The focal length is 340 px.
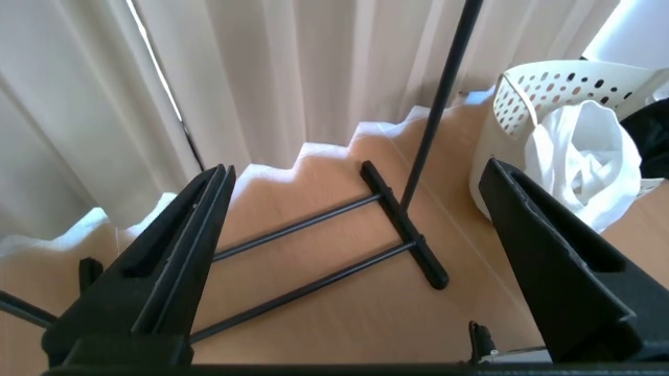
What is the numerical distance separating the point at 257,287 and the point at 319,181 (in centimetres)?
36.3

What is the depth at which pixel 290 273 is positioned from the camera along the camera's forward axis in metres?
0.856

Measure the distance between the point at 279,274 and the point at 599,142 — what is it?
0.745 m

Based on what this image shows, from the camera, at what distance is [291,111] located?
0.904m

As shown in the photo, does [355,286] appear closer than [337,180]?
Yes

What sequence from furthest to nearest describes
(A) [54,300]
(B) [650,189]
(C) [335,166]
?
1. (C) [335,166]
2. (A) [54,300]
3. (B) [650,189]

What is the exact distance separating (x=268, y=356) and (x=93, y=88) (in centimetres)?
64.5

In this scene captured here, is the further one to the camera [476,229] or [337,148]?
[337,148]

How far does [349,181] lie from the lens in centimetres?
103.9

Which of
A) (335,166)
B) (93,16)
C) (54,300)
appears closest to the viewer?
(93,16)

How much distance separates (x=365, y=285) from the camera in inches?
33.07

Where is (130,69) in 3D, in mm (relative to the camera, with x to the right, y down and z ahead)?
(-359, -214, 608)

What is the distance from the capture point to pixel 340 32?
779mm

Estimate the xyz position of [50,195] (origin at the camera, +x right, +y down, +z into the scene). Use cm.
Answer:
(-65.0, 1.6, 78.8)

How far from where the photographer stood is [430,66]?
1.021 m

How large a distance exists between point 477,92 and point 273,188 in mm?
804

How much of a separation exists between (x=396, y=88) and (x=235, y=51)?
49.8 centimetres

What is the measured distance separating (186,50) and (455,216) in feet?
2.558

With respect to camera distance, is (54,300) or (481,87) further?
(481,87)

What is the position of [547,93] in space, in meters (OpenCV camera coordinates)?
(0.594, -0.262, 0.935)

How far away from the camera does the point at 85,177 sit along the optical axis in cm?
72.4

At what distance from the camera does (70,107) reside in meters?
0.634

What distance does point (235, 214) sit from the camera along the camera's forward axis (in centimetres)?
95.8
